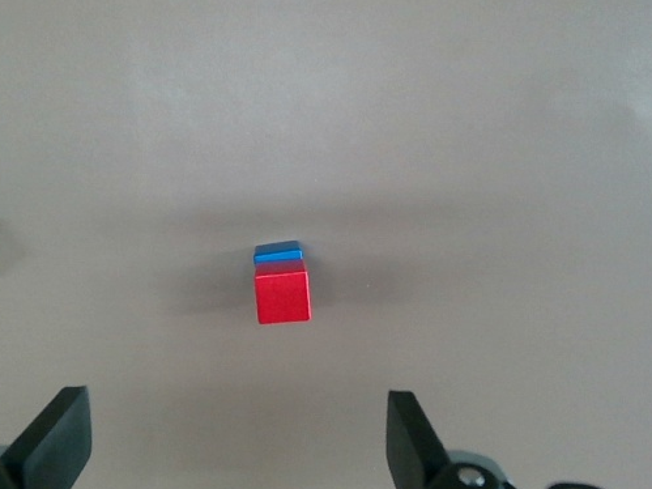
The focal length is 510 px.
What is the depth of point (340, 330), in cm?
57.9
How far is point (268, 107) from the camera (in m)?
0.542
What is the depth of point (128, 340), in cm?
58.0
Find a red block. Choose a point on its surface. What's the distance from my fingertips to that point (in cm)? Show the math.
Where the fingertips would meet: at (243, 400), depth: about 16.4 cm
Red block: at (282, 298), depth: about 47.2 cm
Forward = object depth - fingertip depth = 47.2 - 16.4 = 30.8 cm
Right of the fingertips: about 1.7 cm
Down from the fingertips: about 1.7 cm
Straight-line distance = sqrt(forward^2 + right^2 + down^2) = sqrt(30.8^2 + 1.7^2 + 1.7^2) = 30.9 cm
